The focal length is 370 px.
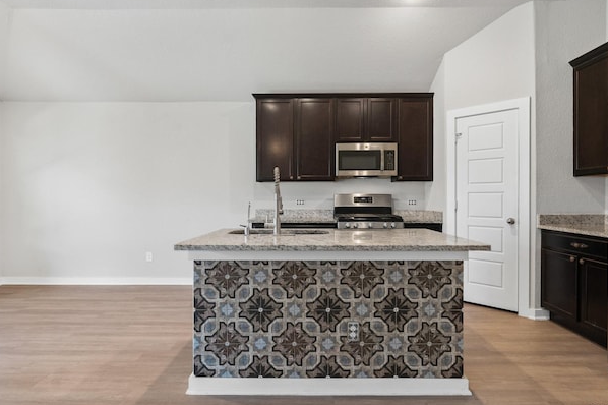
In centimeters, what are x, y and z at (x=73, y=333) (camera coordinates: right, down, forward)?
(-199, 113, 320)

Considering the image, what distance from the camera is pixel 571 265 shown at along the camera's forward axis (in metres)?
3.11

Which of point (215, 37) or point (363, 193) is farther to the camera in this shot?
point (363, 193)

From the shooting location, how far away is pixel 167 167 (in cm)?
507

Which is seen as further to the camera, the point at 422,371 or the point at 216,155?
the point at 216,155

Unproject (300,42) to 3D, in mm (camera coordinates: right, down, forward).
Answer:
(-40, -1786, 4113)

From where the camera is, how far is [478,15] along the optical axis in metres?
3.76

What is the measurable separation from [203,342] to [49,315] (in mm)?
2441

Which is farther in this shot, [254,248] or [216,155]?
[216,155]

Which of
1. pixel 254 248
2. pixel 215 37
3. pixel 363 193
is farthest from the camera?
pixel 363 193

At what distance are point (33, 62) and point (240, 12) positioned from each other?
268 centimetres

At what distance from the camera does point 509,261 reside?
12.1 feet

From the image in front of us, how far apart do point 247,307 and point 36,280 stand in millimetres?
4414

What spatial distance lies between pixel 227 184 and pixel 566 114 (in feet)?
12.9

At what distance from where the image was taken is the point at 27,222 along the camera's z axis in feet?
16.7

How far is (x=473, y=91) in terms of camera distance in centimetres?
398

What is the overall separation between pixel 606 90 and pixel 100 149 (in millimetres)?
5717

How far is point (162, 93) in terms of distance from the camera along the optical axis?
4.88 metres

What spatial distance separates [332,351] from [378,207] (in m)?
3.01

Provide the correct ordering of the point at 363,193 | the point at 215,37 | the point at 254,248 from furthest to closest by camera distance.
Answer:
1. the point at 363,193
2. the point at 215,37
3. the point at 254,248

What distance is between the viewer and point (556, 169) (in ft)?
11.6

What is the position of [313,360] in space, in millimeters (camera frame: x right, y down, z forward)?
(57, 941, 2197)

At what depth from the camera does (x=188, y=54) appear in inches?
168
